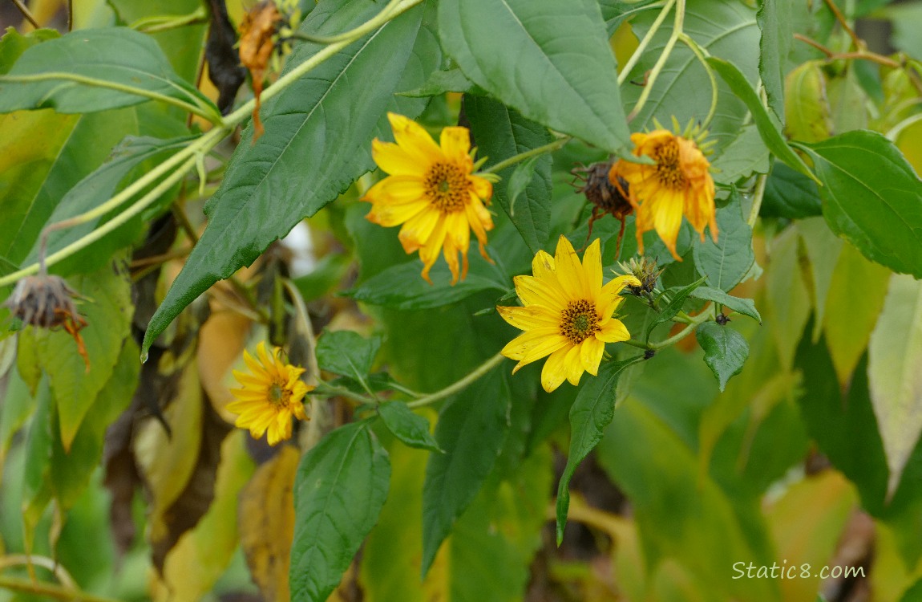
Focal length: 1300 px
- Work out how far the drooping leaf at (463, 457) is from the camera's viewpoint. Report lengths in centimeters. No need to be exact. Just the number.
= 58
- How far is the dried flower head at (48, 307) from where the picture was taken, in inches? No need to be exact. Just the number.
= 17
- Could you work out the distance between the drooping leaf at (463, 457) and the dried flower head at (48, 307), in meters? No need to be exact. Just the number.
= 0.22
